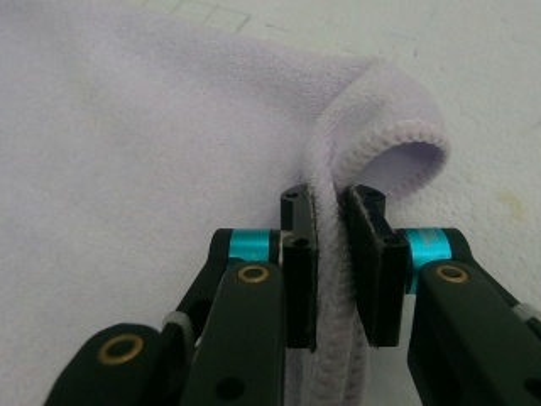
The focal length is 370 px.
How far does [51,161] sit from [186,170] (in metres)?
0.057

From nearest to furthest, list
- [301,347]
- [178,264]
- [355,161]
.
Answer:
[301,347] < [355,161] < [178,264]

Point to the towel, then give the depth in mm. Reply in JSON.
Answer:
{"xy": [100, 153], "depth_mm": 145}

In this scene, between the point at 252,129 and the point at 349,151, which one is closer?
the point at 349,151

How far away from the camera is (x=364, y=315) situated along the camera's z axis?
0.079 metres

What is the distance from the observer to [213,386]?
0.047m

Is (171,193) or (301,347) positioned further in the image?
(171,193)

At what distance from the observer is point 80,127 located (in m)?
0.153

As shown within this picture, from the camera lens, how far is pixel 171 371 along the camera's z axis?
5.8cm

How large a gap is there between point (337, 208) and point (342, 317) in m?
0.027

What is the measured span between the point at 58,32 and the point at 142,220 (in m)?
0.124

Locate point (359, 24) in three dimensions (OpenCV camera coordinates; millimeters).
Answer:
(38, -76, 155)

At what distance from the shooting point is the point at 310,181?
101 mm

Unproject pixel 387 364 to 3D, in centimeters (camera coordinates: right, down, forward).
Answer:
(2.6, 3.6, 8.1)

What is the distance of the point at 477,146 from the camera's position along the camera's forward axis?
4.67 inches

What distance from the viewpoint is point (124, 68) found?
16.6 centimetres

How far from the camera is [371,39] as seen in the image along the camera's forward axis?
15.0 centimetres

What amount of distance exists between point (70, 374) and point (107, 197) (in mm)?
91
